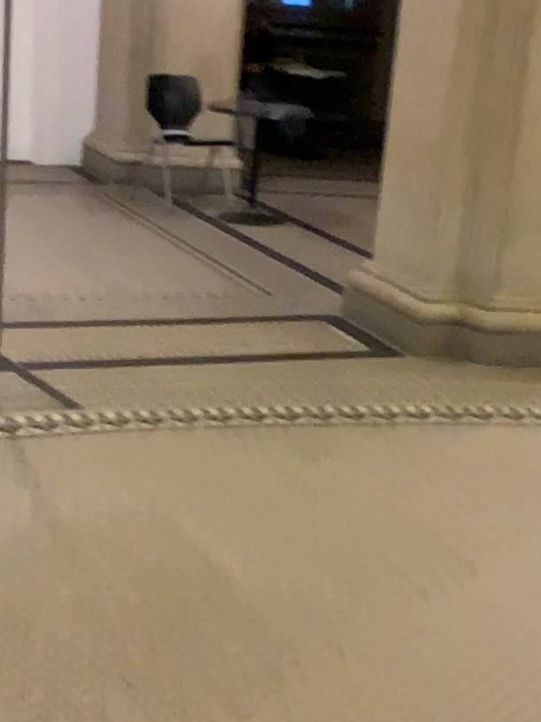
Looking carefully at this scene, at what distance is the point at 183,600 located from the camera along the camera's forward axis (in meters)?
3.45

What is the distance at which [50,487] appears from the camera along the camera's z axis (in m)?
4.15

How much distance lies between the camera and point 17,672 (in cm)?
304

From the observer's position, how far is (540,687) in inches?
125

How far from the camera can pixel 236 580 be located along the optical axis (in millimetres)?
3587

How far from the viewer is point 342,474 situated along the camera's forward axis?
175 inches
